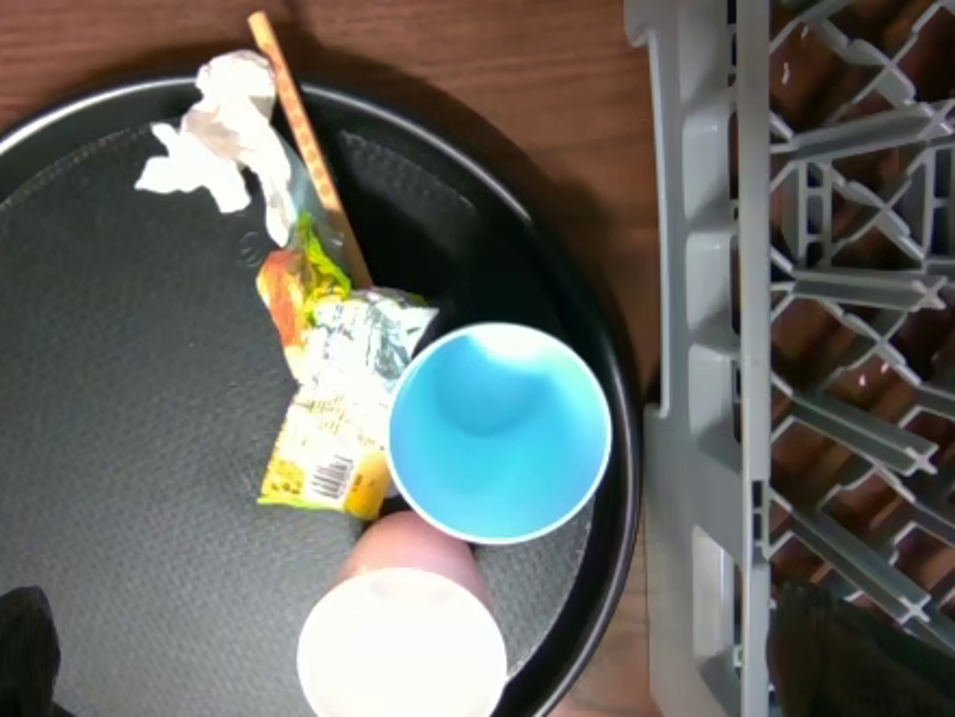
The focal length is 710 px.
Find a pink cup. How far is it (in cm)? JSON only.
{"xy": [401, 642], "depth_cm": 25.7}
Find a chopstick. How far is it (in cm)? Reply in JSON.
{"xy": [291, 96], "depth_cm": 27.4}
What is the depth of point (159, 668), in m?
0.36
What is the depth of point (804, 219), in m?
0.28
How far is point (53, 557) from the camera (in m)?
0.35
